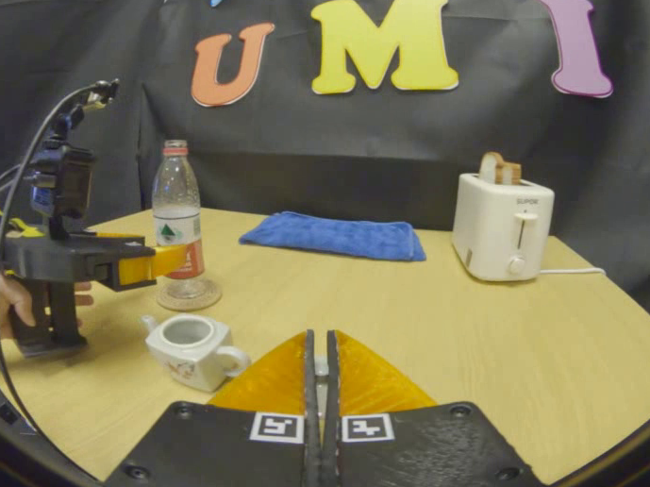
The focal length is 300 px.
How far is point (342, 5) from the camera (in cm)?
63.9
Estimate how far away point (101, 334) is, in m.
0.239
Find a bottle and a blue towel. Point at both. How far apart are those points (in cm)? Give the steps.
Bottle: pixel (190, 291), depth ≈ 36.8 cm
Blue towel: pixel (290, 229), depth ≈ 62.4 cm
Difference across the image ≈ 13.5 cm
Depth difference = 62.4 - 36.8 = 25.6 cm
Straight-line distance = √(difference across the image² + depth difference²) = √(13.5² + 25.6²) = 28.9 cm
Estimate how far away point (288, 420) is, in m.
0.063
